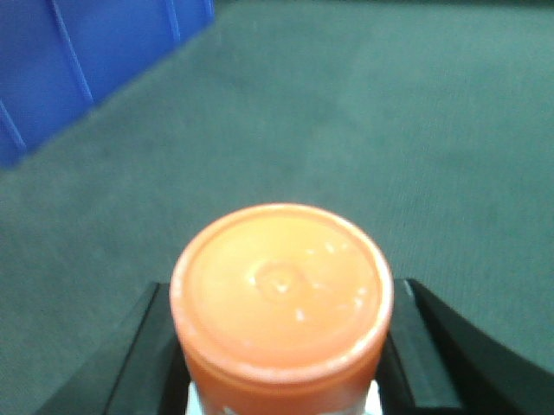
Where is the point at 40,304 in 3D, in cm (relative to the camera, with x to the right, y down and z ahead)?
(-15.8, 7.6, 29.3)

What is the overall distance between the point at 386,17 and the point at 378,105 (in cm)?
28.0

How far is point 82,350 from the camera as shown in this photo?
26.4cm

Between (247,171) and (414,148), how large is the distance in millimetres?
158

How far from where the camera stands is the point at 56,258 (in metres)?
0.325

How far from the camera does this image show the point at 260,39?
0.649 meters

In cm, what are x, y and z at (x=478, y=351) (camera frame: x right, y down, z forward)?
(3.6, 2.8, 7.5)

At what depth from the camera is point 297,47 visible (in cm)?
61.4

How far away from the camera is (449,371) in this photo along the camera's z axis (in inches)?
3.06

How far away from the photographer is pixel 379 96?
1.591 ft

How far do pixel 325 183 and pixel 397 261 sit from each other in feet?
0.331

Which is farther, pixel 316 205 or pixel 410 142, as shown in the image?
pixel 410 142

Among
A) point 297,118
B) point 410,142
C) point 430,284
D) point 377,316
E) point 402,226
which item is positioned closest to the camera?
point 377,316

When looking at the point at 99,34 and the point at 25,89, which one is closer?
the point at 25,89

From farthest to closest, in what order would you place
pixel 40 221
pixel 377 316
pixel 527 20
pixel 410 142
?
pixel 527 20, pixel 410 142, pixel 40 221, pixel 377 316

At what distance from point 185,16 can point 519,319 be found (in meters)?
0.577

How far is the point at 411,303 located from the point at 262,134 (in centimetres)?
35.9

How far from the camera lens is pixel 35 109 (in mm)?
436

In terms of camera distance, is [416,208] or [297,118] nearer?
[416,208]

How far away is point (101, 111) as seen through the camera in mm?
504

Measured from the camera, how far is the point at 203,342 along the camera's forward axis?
75 millimetres

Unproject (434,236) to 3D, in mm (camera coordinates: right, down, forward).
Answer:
(118, 33, 315)

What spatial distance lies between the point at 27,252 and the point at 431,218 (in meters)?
0.311
